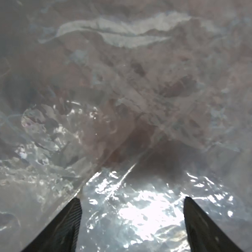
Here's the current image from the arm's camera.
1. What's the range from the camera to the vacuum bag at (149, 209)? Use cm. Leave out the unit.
10.9
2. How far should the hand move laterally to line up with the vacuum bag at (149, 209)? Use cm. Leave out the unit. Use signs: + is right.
+1.3
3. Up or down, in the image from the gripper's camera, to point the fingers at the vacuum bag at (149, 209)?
down
